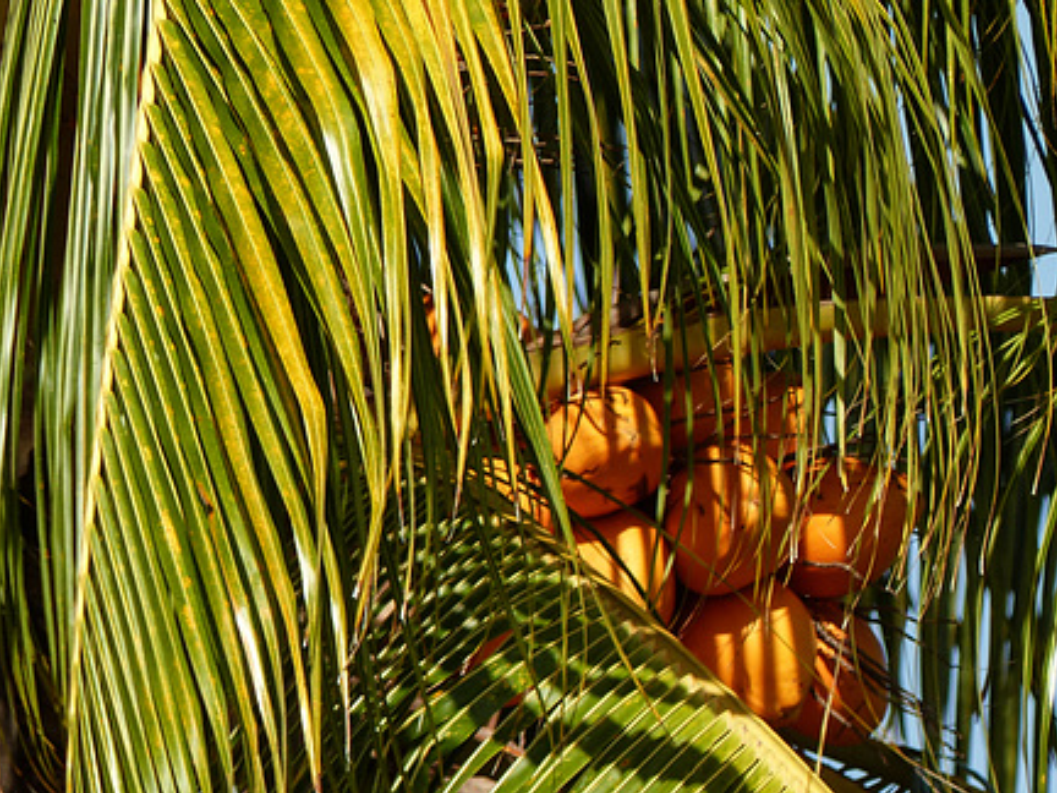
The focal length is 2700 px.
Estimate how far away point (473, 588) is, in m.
3.560
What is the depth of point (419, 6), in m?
2.616
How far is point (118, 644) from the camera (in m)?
2.552
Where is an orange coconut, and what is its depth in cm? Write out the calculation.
Pixel: (727, 520)
Edge pixels: (713, 593), (742, 446)
Span in the image = √((742 - 713)² + (593 - 446)²) = 150 px
Physical span ≈ 19.7 cm
Distance from the camera = focal length · physical span / span in the image = 2700 · 19.7 / 150 = 354.6 cm
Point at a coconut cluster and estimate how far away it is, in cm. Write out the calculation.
Pixel: (732, 537)
Edge pixels: (585, 390), (884, 688)
Span in the image = √((884 - 585)² + (688 - 390)²) = 422 px
Physical span ≈ 56.5 cm
Distance from the camera = focal length · physical span / span in the image = 2700 · 56.5 / 422 = 361.5 cm
